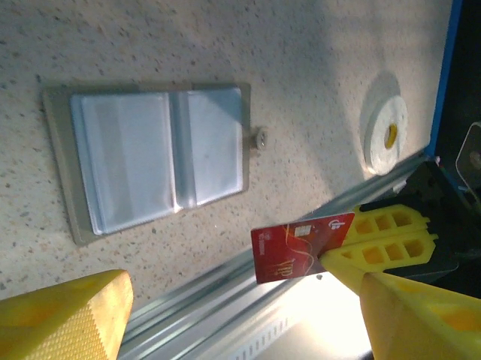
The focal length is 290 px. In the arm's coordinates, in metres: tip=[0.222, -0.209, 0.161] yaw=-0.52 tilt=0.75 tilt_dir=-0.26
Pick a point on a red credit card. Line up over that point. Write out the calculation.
Red credit card: pixel (300, 244)
Spot straight below the gripper: (103, 184)
Offset right in the picture ~ 0.070 m
Offset up in the picture ~ -0.024 m
Picture right, in the arm's axes = (cos(yaw), sin(yaw)) = (cos(-0.52), sin(-0.52)) = (0.868, -0.497)
Picture up, in the arm's axes = (-sin(yaw), cos(yaw)) = (0.497, 0.868)
Move = offset right * picture right + offset up * picture up = 0.070 * (0.868, -0.497) + (-0.024) * (0.497, 0.868) = (0.049, -0.056) m
New position = tip + move = (0.222, -0.209) + (0.049, -0.056) = (0.271, -0.265) m
Length of the move = sqrt(0.049**2 + (-0.056)**2) = 0.074 m
Lined up before moving (within 0.02 m)? 0.074 >= 0.02, so no
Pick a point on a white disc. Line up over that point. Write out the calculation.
White disc: pixel (385, 135)
Spot straight below the gripper: (103, 184)
Offset right in the picture ~ 0.420 m
Offset up in the picture ~ -0.006 m (measured in the arm's xy plane; from this camera angle, the point appears above the landing spot)
Picture right, in the arm's axes = (cos(yaw), sin(yaw)) = (cos(-0.52), sin(-0.52)) = (0.868, -0.497)
Picture up, in the arm's axes = (-sin(yaw), cos(yaw)) = (0.497, 0.868)
Move = offset right * picture right + offset up * picture up = 0.420 * (0.868, -0.497) + (-0.006) * (0.497, 0.868) = (0.362, -0.214) m
New position = tip + move = (0.222, -0.209) + (0.362, -0.214) = (0.584, -0.423) m
Length of the move = sqrt(0.362**2 + (-0.214)**2) = 0.421 m
Lined up before moving (within 0.02 m)? 0.421 >= 0.02, so no
